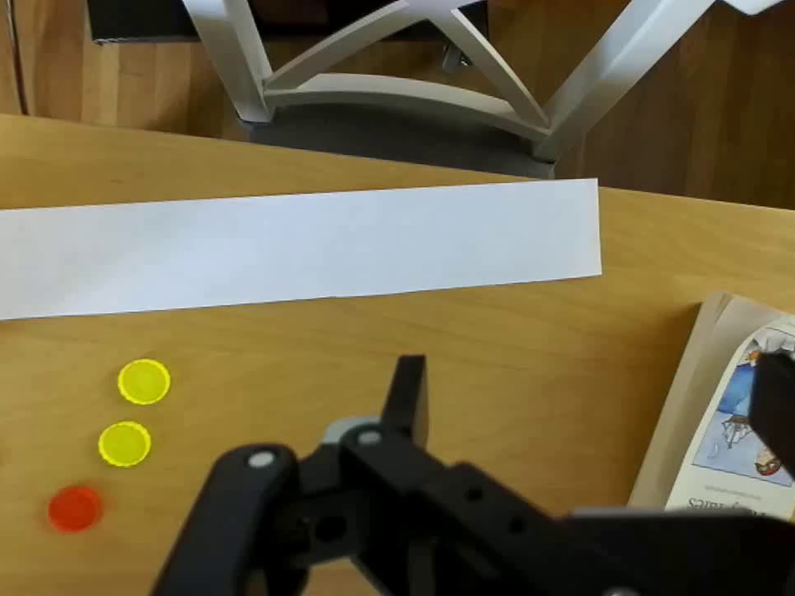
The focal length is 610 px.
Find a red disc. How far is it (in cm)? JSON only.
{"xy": [74, 509], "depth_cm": 42.5}
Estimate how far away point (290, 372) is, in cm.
44.5
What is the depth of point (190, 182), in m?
0.415
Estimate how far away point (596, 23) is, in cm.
123.9
